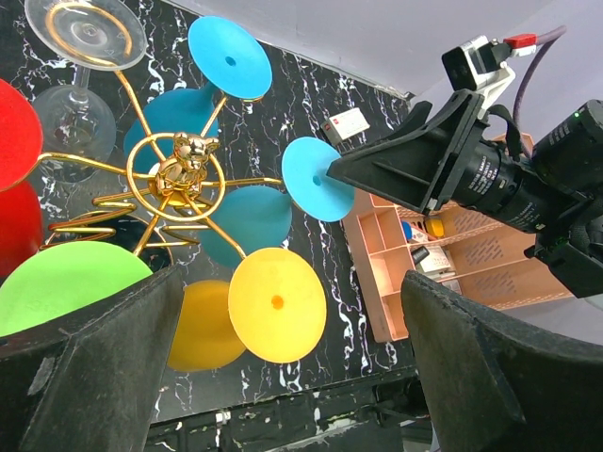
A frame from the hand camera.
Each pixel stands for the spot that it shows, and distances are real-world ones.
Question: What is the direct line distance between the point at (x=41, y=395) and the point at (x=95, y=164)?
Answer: 0.179 m.

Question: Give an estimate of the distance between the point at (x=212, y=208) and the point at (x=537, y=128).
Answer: 0.844 m.

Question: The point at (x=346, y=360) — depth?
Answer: 0.641 m.

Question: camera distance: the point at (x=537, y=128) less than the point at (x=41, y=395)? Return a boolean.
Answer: False

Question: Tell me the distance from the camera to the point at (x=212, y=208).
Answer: 0.253 m.

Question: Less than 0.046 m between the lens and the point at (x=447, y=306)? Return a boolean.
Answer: False

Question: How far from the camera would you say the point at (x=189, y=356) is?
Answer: 0.298 m.

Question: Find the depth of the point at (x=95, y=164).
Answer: 0.217 m.

